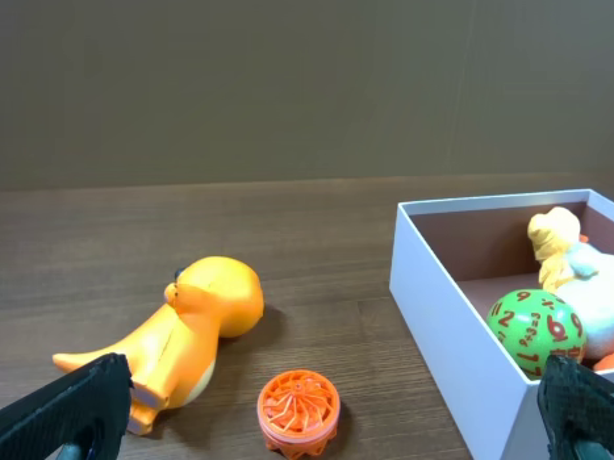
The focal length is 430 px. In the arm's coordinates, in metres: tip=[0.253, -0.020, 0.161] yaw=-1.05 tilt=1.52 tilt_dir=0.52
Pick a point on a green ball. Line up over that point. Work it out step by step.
Green ball: pixel (534, 322)
Where the gripper would land: below the picture
Offset right in the picture ≈ 0.133 m
Offset up in the picture ≈ 0.146 m
Picture right, in the arm's axes = (cos(yaw), sin(yaw)) = (cos(-1.05), sin(-1.05)) = (0.498, -0.867)
Picture up, in the arm's axes = (-sin(yaw), cos(yaw)) = (0.867, 0.498)
Move = offset right × picture right + offset up × picture up = 0.133 × (0.498, -0.867) + 0.146 × (0.867, 0.498) = (0.193, -0.043) m
Target = tip + move = (0.253, -0.020) + (0.193, -0.043) = (0.446, -0.063) m
Length of the move = √(0.193² + (-0.043)²) = 0.198 m
Lined up to begin with (within 0.02 m)? 0.198 ≥ 0.02, so no
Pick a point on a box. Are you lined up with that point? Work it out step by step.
Box: pixel (463, 260)
Where the gripper would land: below the picture
Offset right in the picture ≈ 0.123 m
Offset up in the picture ≈ 0.271 m
Picture right, in the arm's axes = (cos(yaw), sin(yaw)) = (cos(-1.05), sin(-1.05)) = (0.498, -0.867)
Picture up, in the arm's axes = (-sin(yaw), cos(yaw)) = (0.867, 0.498)
Move = offset right × picture right + offset up × picture up = 0.123 × (0.498, -0.867) + 0.271 × (0.867, 0.498) = (0.296, 0.028) m
Target = tip + move = (0.253, -0.020) + (0.296, 0.028) = (0.549, 0.008) m
Length of the move = √(0.296² + 0.028²) = 0.297 m
Lined up (within 0.02 m)? 0.297 ≥ 0.02, so no
